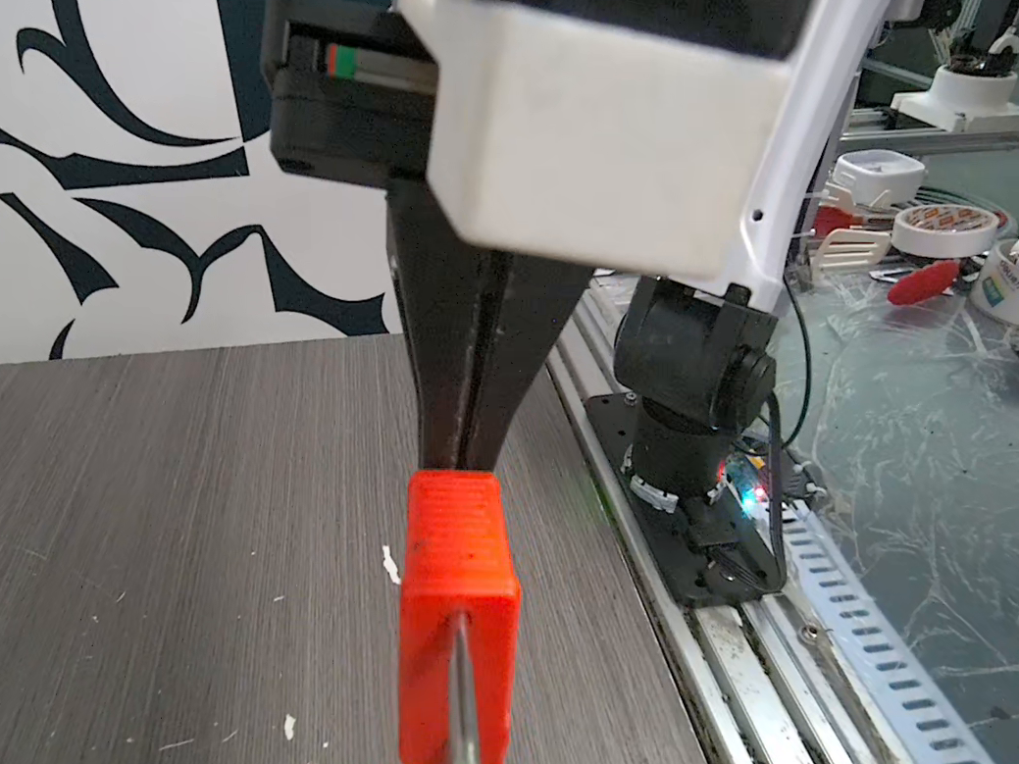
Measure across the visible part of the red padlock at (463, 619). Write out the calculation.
True size: about 2.0 cm
Opposite edges: (399, 619), (519, 619)
Size in pixels = 519 - 399 = 120 px
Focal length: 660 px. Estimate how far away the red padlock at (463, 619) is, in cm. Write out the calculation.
Distance = focal length * true size / size in pixels = 660 * 2.0 / 120 = 11.0 cm
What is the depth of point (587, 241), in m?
0.07
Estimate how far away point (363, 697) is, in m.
0.36
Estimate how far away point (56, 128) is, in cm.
56.8
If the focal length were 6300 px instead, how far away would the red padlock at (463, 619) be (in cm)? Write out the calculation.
Distance = focal length * true size / size in pixels = 6300 * 2.0 / 120 = 105.0 cm
